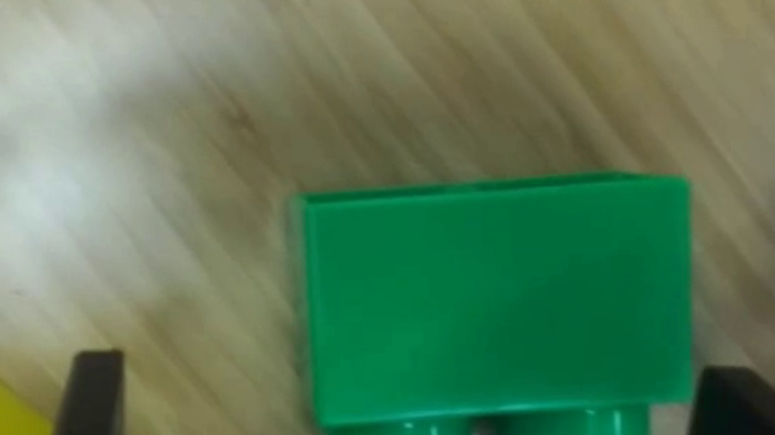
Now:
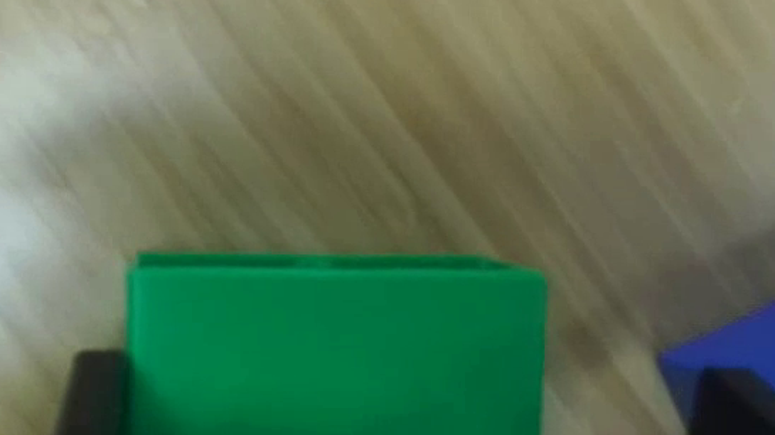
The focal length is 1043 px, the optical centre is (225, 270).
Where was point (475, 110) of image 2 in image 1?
[626, 42]
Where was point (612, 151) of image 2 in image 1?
[756, 77]
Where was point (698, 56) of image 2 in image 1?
out of view
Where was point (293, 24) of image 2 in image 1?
out of view
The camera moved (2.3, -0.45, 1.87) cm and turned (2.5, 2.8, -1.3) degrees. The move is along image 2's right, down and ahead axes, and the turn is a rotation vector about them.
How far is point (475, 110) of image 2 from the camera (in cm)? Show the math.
In image 1: (626, 42)
Lens distortion: small
Corrected for the turn = (626, 42) rotated by (-2.5, -2.8, 1.3) degrees = (570, 101)
Disparity in x = 570 - 475 = 95 px
Pixels from centre = 570 - 225 = 345 px
Depth = (focal length * move right - pixels from centre * move ahead) / disparity = (1043 * 2.3 - 345 * 1.87) / 95 = (2398.9 - 645.15) / 95 = 1753.75 / 95 = 18.5 cm
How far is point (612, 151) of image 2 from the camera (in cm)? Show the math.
In image 1: (756, 77)
Lens distortion: small
Corrected for the turn = (756, 77) rotated by (-2.5, -2.8, 1.3) degrees = (694, 139)
Disparity in x = 694 - 612 = 82 px
Pixels from centre = 694 - 225 = 469 px
Depth = (focal length * move right - pixels from centre * move ahead) / disparity = (1043 * 2.3 - 469 * 1.87) / 82 = (2398.9 - 877.03) / 82 = 1521.87 / 82 = 18.6 cm
